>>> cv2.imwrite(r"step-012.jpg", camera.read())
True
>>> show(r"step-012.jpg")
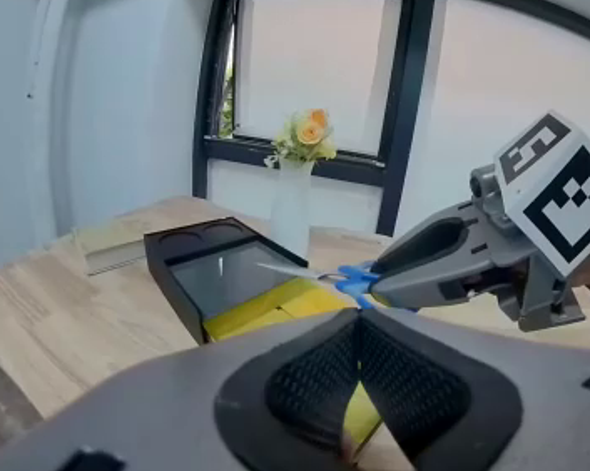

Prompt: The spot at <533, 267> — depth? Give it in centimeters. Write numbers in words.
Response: Eleven centimetres.

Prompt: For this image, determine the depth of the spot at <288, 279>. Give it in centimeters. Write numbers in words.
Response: Forty-four centimetres.

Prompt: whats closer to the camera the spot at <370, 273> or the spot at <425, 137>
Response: The spot at <370, 273>.

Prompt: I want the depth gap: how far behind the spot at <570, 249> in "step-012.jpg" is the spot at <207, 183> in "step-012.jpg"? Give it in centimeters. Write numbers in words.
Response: One hundred twenty-two centimetres.

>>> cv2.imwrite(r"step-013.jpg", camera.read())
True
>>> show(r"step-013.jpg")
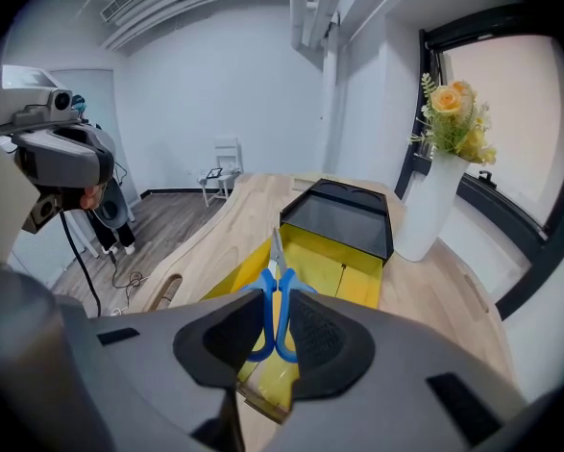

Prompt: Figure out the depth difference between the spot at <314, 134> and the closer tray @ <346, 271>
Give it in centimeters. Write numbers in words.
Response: One hundred thirty-seven centimetres.

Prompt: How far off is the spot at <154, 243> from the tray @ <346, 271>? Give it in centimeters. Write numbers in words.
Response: One hundred eighty-three centimetres.

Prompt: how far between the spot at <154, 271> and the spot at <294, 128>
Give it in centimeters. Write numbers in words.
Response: One hundred ninety-four centimetres.

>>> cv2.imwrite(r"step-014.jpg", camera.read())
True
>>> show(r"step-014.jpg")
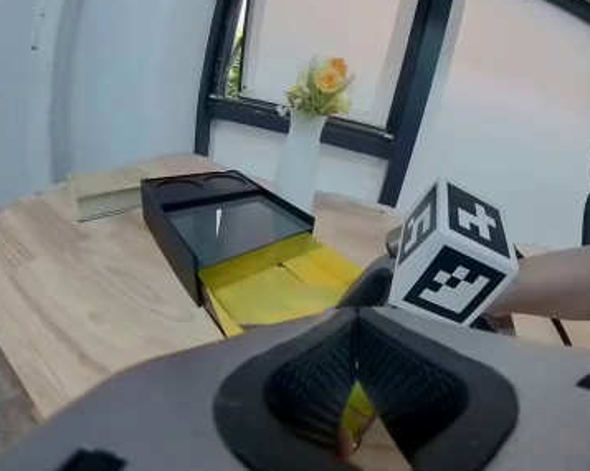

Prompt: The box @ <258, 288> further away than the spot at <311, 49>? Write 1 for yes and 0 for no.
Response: 0

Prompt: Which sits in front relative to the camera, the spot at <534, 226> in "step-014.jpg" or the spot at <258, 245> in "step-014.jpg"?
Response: The spot at <258, 245> in "step-014.jpg".

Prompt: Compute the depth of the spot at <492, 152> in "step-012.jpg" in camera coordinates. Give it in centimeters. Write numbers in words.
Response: Eighty-one centimetres.

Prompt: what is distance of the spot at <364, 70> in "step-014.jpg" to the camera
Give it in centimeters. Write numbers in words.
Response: Eighty-seven centimetres.

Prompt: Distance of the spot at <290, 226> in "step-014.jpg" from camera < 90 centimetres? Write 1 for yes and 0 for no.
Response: 1

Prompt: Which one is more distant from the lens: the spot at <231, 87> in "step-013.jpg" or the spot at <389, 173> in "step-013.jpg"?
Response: The spot at <231, 87> in "step-013.jpg".

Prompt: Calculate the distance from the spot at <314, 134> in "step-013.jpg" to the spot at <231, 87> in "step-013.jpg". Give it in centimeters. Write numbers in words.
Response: One hundred twenty-one centimetres.

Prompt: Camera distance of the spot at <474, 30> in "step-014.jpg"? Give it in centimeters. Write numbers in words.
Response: Sixty centimetres.

